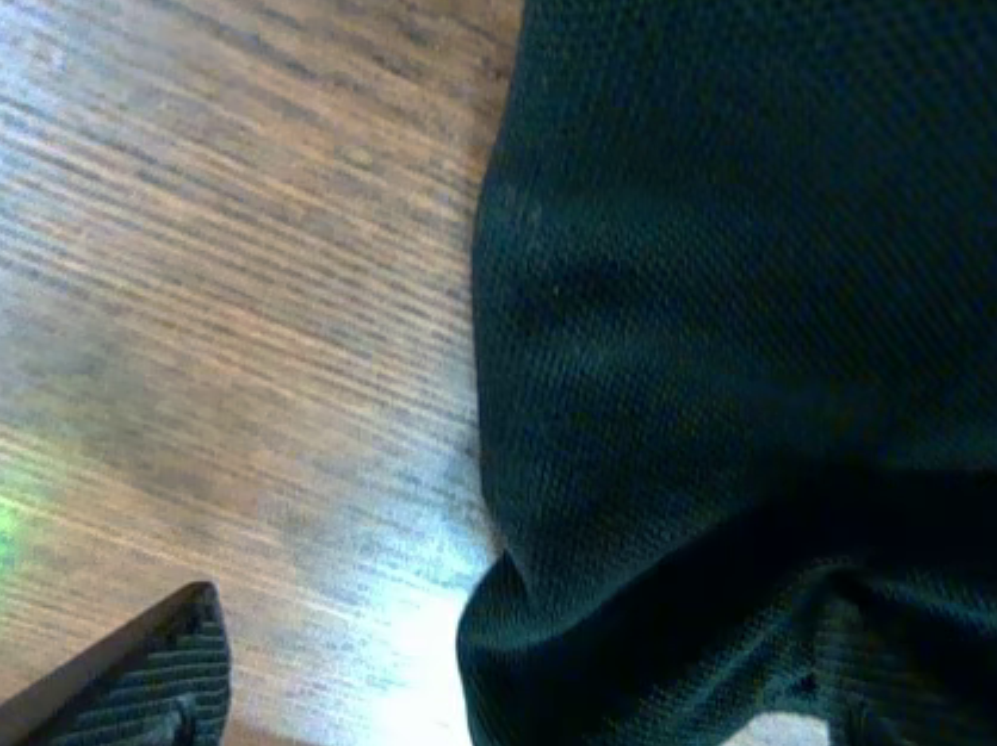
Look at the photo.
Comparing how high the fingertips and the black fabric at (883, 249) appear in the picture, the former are lower.
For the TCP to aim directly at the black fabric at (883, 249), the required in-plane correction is 3.4 centimeters to the right and 4.9 centimeters up.
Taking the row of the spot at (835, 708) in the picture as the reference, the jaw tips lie above it.
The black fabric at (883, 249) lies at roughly 7.1 centimeters from the camera.
